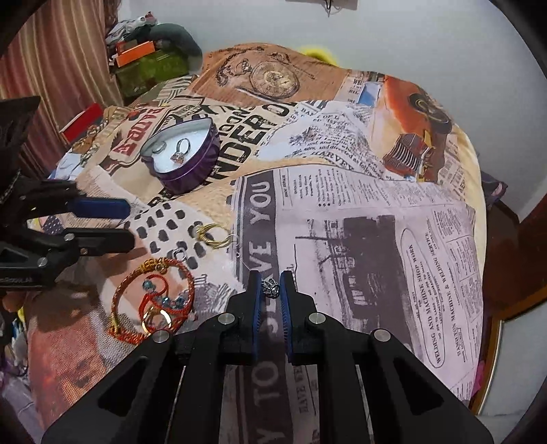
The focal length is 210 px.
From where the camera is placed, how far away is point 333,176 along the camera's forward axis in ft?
0.60

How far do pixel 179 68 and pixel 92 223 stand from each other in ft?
5.58

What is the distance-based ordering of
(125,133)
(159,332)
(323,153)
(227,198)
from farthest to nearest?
1. (125,133)
2. (323,153)
3. (227,198)
4. (159,332)

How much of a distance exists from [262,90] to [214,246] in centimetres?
45.4

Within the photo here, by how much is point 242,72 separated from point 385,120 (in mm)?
363

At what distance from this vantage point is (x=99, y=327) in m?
0.09

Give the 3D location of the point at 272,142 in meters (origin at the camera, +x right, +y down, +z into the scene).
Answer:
(0.007, -0.103, 0.246)

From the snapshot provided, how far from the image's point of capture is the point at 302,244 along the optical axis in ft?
0.50

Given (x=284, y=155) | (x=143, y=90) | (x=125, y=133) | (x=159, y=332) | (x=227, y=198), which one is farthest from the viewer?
(x=143, y=90)

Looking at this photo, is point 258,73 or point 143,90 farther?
point 143,90

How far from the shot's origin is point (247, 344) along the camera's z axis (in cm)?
7.2

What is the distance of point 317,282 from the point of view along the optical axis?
0.445 feet

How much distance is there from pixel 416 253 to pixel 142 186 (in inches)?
12.35

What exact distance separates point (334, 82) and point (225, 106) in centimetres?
36.6

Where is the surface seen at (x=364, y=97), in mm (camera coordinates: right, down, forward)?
(276, -360, 466)

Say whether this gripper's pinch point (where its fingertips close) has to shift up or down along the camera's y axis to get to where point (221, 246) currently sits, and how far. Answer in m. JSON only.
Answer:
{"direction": "up", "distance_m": 0.022}

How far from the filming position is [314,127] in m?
0.26

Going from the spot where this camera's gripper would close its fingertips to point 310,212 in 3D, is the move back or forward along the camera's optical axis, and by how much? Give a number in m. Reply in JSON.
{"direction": "forward", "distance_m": 0.037}

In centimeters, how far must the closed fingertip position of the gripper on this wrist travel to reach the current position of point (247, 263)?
2.0

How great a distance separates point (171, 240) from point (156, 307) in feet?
0.17

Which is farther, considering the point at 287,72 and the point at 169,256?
the point at 287,72

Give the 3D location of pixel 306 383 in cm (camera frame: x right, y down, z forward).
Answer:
(2.3, 9.1, 9.5)

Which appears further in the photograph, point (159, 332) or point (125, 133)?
point (125, 133)

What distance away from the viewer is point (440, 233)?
17.1 cm

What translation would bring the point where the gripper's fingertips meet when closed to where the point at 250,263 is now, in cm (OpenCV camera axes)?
(-1.2, -1.1, 0.9)

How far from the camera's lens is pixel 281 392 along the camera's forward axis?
0.296 feet

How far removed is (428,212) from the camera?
18.1 cm
